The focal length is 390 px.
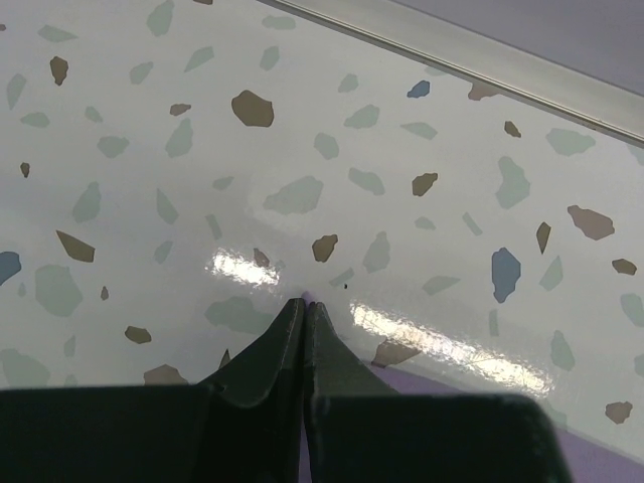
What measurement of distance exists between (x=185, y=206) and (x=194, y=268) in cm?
2.5

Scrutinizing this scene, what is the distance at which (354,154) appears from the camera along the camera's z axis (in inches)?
6.38

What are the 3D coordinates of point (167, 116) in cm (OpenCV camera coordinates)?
(-6.7, -5.3, 16.2)

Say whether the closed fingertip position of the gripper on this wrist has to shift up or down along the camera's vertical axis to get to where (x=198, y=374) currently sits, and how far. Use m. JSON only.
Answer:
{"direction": "down", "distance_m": 0.026}

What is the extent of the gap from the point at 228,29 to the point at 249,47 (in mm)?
12

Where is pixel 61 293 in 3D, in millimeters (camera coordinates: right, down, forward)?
(-105, 19, 152)

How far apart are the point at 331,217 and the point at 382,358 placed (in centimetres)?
5.9

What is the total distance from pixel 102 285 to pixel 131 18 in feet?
0.372

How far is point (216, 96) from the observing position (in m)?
0.163

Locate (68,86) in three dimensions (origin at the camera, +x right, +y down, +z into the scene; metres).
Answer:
(-0.108, -0.066, 0.162)

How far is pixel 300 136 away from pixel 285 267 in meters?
0.054

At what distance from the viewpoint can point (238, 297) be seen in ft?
0.505

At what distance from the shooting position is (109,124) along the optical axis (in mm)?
160

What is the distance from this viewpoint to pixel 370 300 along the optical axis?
6.12 inches

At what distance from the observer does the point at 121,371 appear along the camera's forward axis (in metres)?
0.150

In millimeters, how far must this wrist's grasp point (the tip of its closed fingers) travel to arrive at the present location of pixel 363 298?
23

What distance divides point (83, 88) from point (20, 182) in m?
0.046

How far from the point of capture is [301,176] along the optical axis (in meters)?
0.160

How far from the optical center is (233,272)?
0.155m

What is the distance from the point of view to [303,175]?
0.160m

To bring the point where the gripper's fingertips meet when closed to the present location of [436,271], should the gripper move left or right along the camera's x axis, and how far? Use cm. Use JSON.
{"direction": "right", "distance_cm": 5.1}

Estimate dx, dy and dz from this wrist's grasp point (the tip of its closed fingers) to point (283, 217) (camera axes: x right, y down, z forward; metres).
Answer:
(-0.010, -0.035, 0.010)
